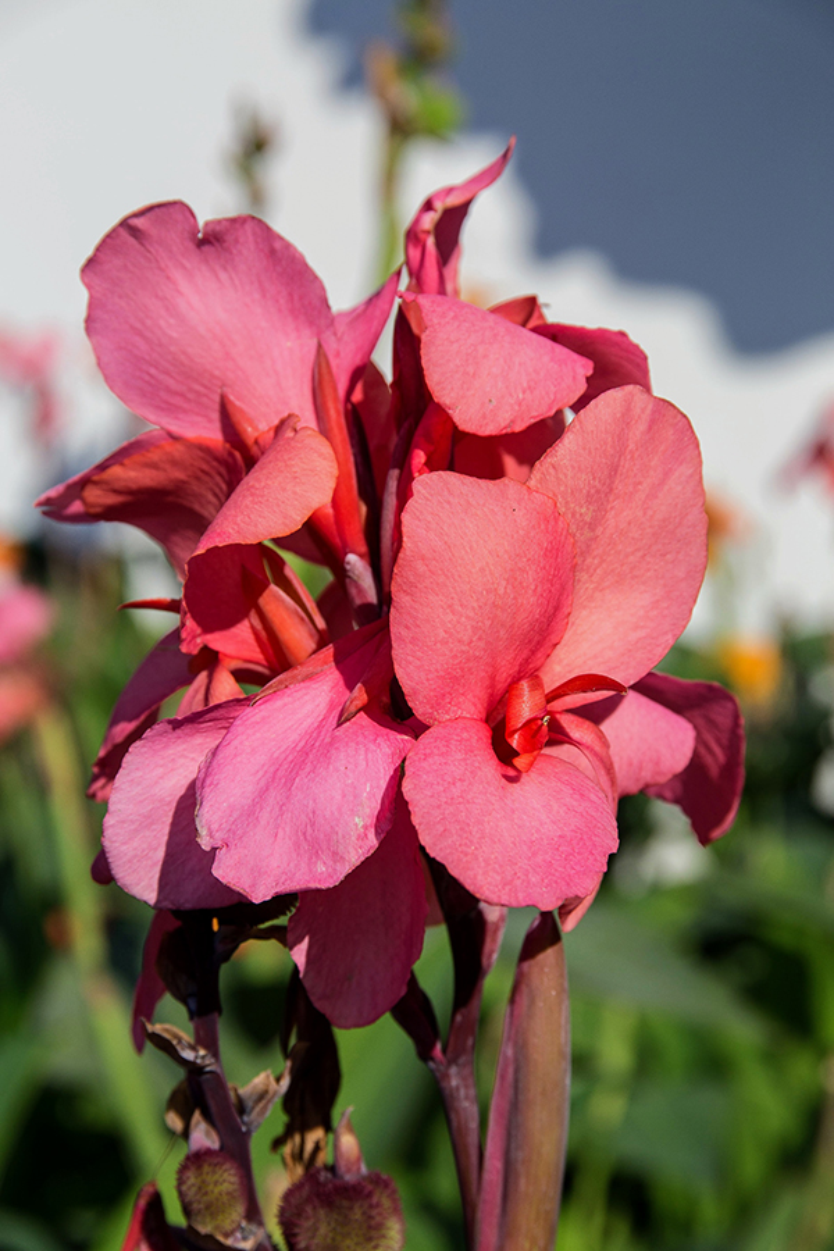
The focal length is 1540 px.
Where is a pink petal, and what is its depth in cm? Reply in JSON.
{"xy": [626, 531], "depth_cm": 35.4}
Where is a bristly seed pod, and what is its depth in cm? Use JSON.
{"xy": [211, 1193], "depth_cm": 34.1}
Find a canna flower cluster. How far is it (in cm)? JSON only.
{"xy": [414, 601], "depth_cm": 32.5}
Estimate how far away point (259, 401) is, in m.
0.394
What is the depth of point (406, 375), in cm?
37.6
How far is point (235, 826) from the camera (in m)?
0.317
